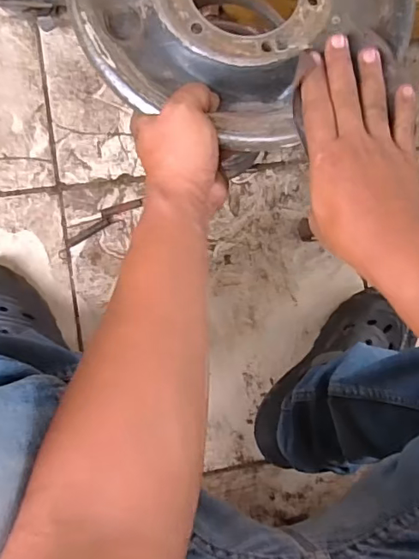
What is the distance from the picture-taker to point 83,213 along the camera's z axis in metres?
0.68

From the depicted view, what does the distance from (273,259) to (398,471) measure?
0.36 meters

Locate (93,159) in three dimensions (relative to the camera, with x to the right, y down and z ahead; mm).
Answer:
(-154, -160, 679)

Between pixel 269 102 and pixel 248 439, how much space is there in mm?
462

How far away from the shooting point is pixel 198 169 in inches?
13.73

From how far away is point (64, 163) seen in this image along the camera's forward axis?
0.68m

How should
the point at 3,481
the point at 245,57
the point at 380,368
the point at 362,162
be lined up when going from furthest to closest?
1. the point at 380,368
2. the point at 245,57
3. the point at 362,162
4. the point at 3,481

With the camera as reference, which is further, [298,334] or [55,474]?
[298,334]

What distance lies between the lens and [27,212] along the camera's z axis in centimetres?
67.1

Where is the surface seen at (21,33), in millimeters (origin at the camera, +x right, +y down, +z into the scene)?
(-247, -326, 667)

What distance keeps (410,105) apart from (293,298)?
0.38 meters

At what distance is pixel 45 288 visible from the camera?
0.67 m

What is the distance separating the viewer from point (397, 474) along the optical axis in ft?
1.30

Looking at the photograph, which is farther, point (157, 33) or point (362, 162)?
point (157, 33)

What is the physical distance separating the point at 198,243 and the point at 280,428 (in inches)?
14.08

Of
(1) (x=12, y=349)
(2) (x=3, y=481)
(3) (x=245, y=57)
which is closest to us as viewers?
(2) (x=3, y=481)

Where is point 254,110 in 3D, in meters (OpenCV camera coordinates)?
(0.037, -0.138, 0.409)

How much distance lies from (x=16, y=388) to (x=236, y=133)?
23.0cm

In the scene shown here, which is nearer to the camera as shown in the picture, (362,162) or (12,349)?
(362,162)

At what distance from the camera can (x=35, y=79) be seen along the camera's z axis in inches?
26.43

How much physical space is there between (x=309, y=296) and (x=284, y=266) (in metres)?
0.06

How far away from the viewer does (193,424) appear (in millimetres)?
285

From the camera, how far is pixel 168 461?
258 millimetres
